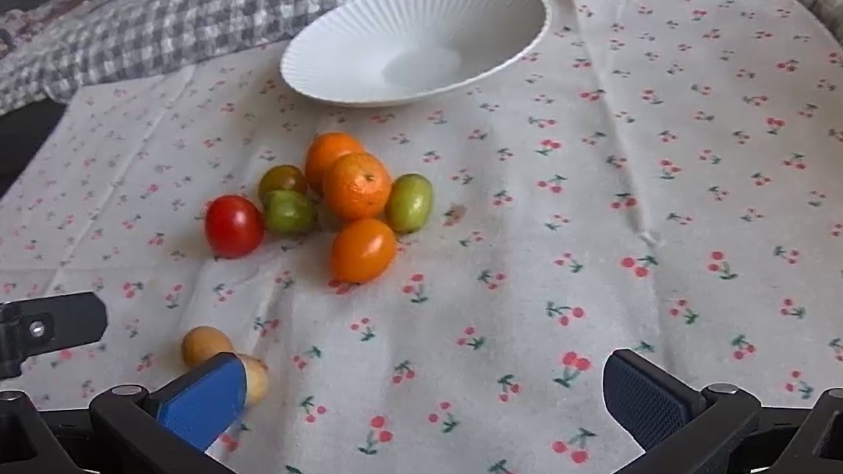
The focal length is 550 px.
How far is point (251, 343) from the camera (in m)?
0.277
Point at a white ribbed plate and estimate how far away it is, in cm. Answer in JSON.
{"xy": [427, 38], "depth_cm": 47.0}
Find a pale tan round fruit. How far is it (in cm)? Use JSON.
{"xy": [197, 344], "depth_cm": 25.5}
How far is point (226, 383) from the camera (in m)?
0.114
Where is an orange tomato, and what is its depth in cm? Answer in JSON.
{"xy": [365, 244], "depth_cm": 28.3}
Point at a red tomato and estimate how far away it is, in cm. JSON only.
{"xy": [234, 228], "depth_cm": 31.1}
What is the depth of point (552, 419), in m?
0.214
